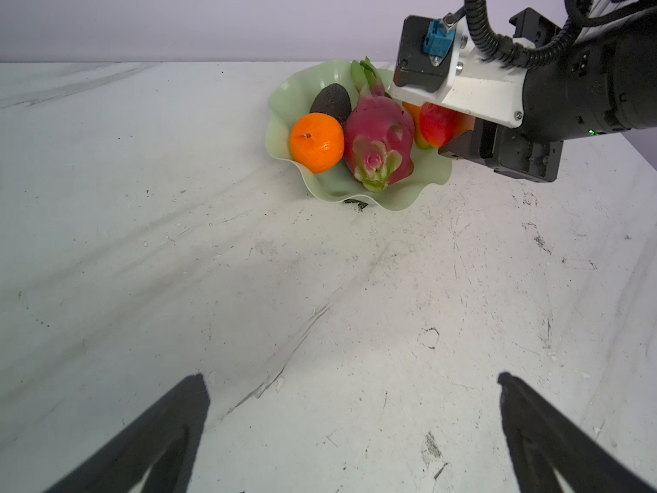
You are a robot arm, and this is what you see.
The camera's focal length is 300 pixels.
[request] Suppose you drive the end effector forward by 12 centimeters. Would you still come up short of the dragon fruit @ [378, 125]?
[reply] Yes
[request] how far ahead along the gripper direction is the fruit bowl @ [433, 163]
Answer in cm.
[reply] About 29.7 centimeters
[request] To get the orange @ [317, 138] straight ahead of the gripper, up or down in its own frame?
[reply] Up
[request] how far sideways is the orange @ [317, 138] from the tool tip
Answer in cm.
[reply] 3.7 centimeters left
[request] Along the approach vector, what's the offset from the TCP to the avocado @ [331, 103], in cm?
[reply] About 32.3 centimeters
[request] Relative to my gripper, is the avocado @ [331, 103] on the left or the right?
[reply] Left
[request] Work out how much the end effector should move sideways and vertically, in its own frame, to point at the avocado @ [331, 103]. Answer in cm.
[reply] 2.5 centimeters left and 5.1 centimeters up
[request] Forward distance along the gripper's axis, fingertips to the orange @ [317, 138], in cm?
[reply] About 24.7 centimeters
